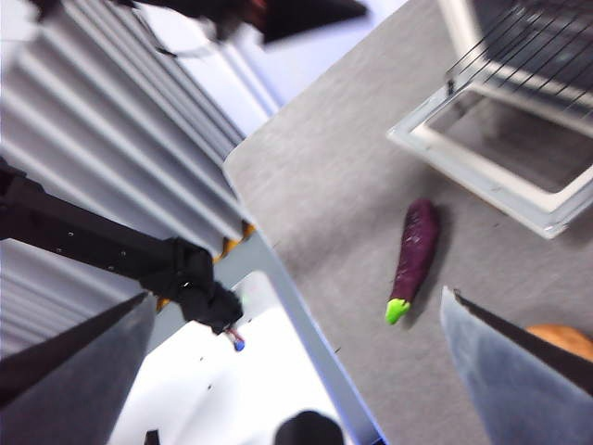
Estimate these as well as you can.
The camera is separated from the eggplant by 0.514 m.
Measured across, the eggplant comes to 0.035 m.
